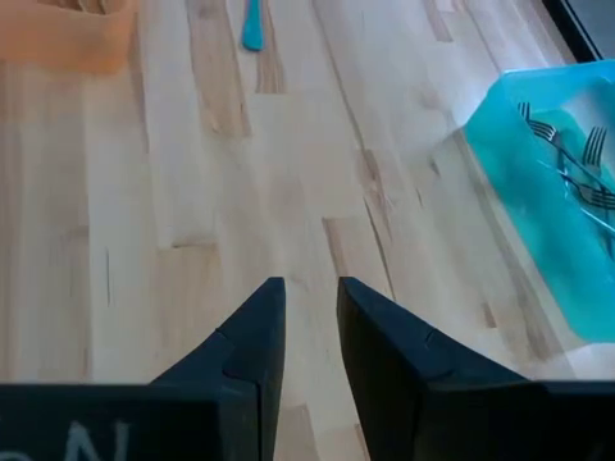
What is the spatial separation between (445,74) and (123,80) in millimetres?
333

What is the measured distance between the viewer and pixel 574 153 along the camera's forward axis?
471 mm

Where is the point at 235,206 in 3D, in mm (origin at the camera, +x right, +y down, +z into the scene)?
(-58, -19, 327)

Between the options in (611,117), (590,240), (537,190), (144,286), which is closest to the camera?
(144,286)

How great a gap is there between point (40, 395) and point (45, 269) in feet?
0.92

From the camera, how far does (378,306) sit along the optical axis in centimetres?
8.9

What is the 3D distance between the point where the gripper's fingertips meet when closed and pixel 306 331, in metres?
0.20

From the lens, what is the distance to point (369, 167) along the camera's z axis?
0.38 m

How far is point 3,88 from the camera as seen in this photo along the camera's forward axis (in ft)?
1.00

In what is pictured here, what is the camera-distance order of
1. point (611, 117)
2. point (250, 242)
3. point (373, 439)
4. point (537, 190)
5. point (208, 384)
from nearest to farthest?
1. point (208, 384)
2. point (373, 439)
3. point (250, 242)
4. point (537, 190)
5. point (611, 117)

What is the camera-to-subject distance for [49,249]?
0.27m

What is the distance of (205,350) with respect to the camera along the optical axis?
67 mm

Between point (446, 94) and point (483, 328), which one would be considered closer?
point (483, 328)

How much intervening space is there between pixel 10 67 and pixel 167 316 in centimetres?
23.8

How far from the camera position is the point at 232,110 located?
363mm

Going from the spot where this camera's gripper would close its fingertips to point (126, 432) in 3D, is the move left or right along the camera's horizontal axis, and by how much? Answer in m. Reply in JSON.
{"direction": "left", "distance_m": 0.018}

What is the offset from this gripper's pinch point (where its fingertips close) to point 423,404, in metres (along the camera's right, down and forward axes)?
(0.014, 0.008, -0.046)

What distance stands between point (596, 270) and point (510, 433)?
0.37 meters

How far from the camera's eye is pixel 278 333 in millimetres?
78

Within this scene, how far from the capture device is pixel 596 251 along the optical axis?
0.35 meters

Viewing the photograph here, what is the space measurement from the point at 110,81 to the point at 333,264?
239mm

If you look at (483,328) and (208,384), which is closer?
(208,384)

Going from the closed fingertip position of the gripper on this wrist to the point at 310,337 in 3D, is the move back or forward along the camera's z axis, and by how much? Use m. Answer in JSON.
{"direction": "forward", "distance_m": 0.195}

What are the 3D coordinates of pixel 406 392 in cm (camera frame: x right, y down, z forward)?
(1.6, 2.6, 6.9)

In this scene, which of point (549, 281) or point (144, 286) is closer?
point (144, 286)

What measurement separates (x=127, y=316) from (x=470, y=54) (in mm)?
464

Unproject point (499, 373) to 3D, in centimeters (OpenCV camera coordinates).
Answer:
(2.8, 2.1, 6.4)
